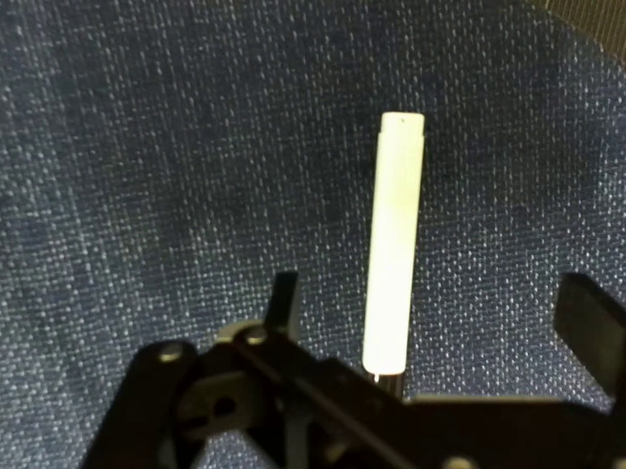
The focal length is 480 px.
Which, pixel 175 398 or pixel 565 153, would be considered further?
pixel 565 153

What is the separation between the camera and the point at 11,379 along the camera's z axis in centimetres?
20.0

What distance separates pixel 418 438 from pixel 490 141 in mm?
138

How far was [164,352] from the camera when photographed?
4.24 inches

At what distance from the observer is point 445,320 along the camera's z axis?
201 mm

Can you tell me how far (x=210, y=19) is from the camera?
0.169 meters

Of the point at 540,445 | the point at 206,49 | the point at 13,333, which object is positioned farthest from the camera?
the point at 13,333

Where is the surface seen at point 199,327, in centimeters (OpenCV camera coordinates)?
(-4.6, 3.8, 19.8)

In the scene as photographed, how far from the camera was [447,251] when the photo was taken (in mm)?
193

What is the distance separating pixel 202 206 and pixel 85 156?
45mm

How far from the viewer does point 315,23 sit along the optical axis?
17.0cm

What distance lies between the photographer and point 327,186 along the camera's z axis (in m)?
0.184

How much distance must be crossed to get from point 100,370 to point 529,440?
17.2 centimetres

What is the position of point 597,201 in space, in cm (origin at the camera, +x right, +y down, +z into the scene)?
(11.7, -1.4, 19.1)

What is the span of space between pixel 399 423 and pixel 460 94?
13.6 cm

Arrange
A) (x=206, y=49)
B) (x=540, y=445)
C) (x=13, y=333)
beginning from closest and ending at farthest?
(x=540, y=445) → (x=206, y=49) → (x=13, y=333)

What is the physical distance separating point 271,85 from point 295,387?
0.119 meters

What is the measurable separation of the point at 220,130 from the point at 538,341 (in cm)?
16.0

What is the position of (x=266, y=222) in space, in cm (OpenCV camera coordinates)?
(-1.8, -0.5, 18.7)

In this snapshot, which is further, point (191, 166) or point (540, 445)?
point (191, 166)

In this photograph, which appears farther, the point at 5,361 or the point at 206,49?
the point at 5,361

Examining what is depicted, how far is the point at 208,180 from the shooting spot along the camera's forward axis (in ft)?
0.599

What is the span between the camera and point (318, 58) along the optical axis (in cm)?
17.2
